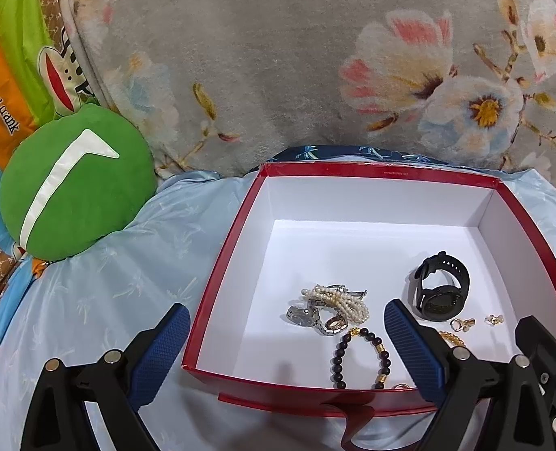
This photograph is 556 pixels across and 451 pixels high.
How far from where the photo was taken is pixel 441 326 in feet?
0.652

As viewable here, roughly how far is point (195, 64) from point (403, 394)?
451 millimetres

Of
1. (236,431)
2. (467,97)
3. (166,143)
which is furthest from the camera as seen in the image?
(166,143)

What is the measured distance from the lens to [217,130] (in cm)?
40.8

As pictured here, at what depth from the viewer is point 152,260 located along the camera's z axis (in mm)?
320

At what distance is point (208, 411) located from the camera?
0.166 m

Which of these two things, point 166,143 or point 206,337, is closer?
point 206,337

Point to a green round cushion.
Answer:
(70, 187)

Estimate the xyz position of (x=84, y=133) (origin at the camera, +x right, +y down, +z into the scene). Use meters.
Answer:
(-0.375, -0.179, 0.351)

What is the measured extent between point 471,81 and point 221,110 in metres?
0.414

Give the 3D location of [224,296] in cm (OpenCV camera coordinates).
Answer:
(-4.3, 5.7, 19.0)

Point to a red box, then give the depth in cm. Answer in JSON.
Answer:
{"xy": [220, 260], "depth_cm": 18.9}

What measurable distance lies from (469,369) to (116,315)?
336 millimetres

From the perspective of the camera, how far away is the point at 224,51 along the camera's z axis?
0.297m

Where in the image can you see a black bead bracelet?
(360, 357)

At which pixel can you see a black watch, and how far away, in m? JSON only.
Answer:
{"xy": [441, 286], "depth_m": 0.191}

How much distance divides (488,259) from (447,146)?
0.219 meters

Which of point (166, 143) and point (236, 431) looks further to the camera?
point (166, 143)

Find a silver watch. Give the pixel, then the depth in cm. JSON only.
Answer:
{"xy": [332, 307], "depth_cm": 23.0}

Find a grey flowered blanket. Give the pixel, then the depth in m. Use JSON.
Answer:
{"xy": [305, 62], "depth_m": 0.299}

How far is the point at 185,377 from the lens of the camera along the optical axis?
0.634 ft

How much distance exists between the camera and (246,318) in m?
0.236

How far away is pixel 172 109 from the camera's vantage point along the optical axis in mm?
382
